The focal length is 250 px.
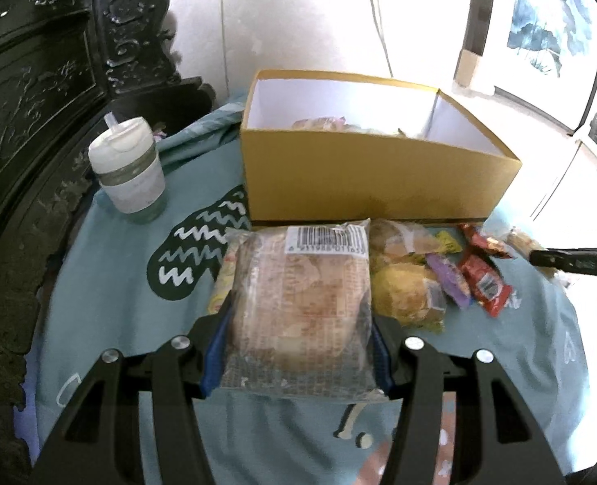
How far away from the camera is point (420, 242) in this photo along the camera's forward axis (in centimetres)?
20.9

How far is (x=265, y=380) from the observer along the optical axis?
85mm

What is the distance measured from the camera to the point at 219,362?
3.11 inches

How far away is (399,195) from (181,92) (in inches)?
14.02

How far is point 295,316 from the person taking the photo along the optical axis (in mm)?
94

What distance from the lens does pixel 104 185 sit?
21.1cm

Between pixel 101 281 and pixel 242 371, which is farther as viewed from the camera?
pixel 101 281

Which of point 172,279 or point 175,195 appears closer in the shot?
point 172,279

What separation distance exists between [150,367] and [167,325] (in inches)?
6.27

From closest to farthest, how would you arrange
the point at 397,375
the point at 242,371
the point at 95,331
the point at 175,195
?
the point at 397,375, the point at 242,371, the point at 95,331, the point at 175,195

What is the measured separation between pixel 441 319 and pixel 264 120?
0.382 meters

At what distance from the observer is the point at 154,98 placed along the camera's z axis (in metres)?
0.316

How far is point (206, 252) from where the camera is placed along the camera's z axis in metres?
0.247

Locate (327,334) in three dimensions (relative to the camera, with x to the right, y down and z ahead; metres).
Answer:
(0.011, 0.034, 0.089)

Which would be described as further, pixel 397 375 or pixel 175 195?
pixel 175 195

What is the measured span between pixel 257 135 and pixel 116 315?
0.718ft

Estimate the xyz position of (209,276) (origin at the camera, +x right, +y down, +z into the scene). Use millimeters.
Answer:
(-85, 33, 230)

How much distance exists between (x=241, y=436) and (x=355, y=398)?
0.135 metres

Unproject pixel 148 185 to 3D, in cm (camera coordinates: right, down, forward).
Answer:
(-17.0, -6.3, 24.3)

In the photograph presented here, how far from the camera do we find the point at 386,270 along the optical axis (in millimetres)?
191

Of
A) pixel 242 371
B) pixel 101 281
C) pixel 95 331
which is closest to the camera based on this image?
pixel 242 371

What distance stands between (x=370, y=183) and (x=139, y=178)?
0.240m

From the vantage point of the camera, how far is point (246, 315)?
0.313 ft
